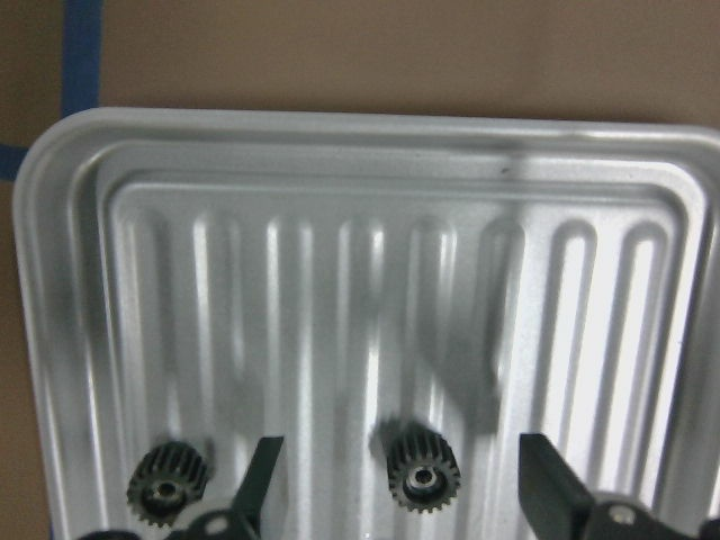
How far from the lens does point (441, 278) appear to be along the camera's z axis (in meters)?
0.150

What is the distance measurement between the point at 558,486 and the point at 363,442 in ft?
0.200

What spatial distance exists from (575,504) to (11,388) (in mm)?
161

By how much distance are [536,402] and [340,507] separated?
0.070m

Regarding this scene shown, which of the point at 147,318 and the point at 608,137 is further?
the point at 147,318

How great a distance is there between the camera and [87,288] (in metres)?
0.149

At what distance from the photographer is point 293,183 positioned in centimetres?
14.4

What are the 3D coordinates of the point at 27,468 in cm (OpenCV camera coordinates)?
(-10.7, 6.3, 16.6)

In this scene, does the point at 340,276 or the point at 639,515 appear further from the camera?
the point at 340,276

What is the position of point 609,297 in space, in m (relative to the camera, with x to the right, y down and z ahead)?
(0.072, 0.008, 0.152)

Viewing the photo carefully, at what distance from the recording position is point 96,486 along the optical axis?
0.164 m

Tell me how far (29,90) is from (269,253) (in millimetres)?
77

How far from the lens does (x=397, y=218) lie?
0.479ft

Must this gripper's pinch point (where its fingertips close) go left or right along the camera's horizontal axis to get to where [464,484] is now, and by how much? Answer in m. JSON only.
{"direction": "right", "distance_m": 0.020}

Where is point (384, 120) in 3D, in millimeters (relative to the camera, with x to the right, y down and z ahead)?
(5, -37, 130)

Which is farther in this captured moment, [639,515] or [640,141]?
[640,141]

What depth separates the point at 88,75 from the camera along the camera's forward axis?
5.46 inches

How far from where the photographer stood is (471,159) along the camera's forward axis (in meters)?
0.142

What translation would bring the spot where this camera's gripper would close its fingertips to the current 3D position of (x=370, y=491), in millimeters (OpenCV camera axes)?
(-9, 12, 6)

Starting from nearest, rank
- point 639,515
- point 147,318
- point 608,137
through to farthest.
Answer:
point 639,515, point 608,137, point 147,318

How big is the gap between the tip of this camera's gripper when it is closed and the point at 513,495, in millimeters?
40

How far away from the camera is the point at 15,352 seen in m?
0.156

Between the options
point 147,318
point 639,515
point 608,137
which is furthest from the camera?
point 147,318

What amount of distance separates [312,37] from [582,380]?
125 millimetres

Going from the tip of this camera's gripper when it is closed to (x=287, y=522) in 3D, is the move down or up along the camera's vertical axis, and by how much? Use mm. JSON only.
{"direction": "down", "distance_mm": 24}

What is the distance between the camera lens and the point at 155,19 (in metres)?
0.136
